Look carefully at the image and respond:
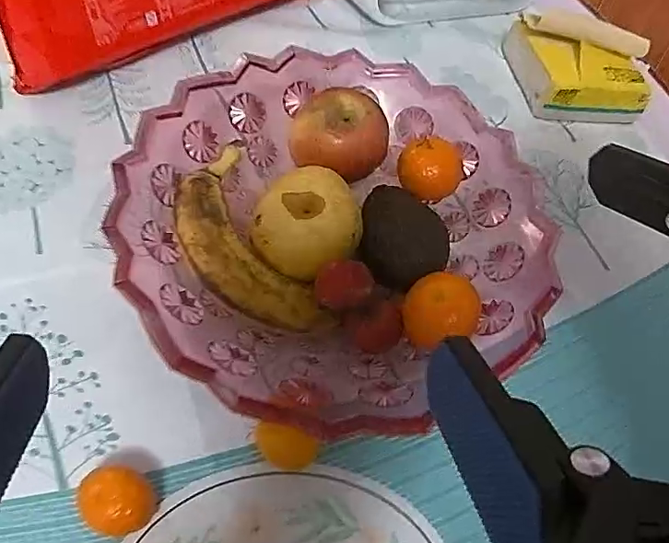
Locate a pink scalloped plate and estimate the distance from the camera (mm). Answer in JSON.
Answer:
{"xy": [496, 141], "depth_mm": 384}

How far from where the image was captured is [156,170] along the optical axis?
33.3 centimetres

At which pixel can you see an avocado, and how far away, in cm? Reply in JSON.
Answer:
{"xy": [404, 234], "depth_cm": 34.1}

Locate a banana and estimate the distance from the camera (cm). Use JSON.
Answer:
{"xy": [225, 260], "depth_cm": 31.1}

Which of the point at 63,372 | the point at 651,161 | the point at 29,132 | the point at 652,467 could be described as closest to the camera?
the point at 651,161

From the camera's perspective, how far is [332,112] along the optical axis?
13.92 inches

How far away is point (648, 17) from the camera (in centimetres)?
170.5

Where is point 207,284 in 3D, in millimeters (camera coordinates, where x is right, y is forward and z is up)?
(-71, 313, -8)

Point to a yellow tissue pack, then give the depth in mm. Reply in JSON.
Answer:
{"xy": [574, 73], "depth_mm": 472}

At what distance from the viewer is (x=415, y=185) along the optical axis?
37.0 cm

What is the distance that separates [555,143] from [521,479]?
467mm

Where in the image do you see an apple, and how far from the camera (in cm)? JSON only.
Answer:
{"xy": [337, 133], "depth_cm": 35.2}

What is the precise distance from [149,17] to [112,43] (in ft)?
0.126

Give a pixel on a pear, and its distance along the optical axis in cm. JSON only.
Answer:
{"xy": [306, 216], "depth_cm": 33.2}

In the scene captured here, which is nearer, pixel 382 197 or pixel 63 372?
pixel 63 372

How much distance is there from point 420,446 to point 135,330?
18.9 cm

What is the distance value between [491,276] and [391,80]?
0.161 metres

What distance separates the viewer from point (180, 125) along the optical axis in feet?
1.151

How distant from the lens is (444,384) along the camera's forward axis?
11.5 centimetres

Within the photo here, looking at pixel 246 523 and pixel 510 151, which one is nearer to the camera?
pixel 246 523

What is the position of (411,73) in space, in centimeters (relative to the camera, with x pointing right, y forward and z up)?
(6.0, 39.6, 14.3)

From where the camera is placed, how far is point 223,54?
47.6 centimetres

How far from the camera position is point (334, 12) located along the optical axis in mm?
533
